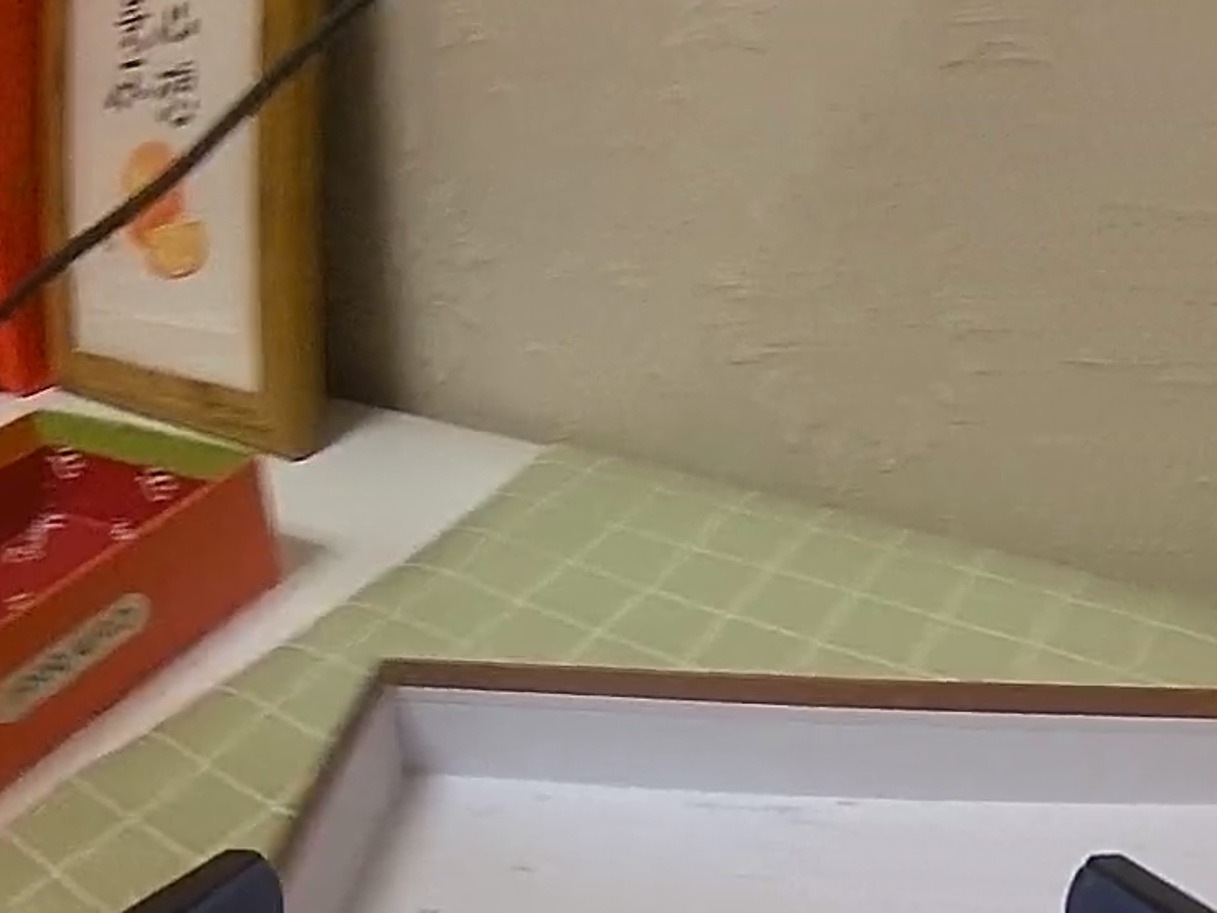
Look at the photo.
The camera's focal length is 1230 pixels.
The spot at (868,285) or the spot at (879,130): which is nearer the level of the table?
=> the spot at (868,285)
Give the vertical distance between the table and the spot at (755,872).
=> 0.000 m
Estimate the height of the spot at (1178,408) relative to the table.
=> 0.068 m
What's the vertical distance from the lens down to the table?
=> 0.256 m
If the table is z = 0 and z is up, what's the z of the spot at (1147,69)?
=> 0.201 m
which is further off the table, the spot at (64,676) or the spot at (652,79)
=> the spot at (652,79)
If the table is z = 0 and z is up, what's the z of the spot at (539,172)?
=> 0.129 m
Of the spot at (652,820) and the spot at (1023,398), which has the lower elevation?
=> the spot at (652,820)
